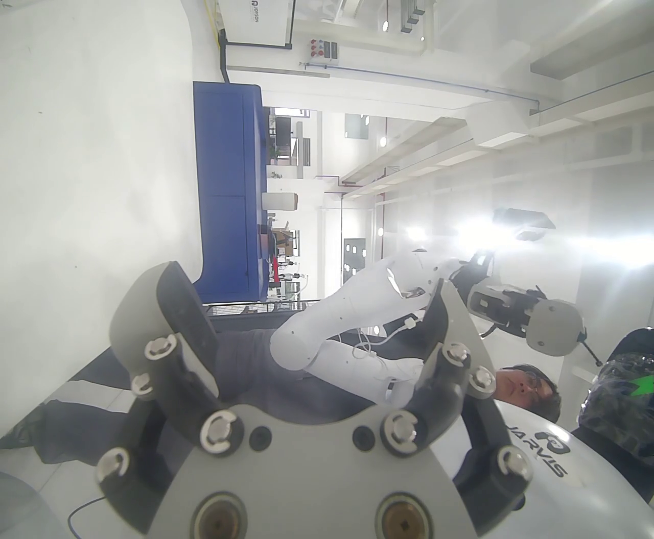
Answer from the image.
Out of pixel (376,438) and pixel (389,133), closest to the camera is pixel (376,438).
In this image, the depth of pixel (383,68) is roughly 12.9 feet.
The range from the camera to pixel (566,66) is 12.0 feet.
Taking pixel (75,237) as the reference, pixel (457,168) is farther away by 17.6 feet.
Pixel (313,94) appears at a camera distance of 14.0 feet.
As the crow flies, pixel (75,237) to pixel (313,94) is 16.7 feet.
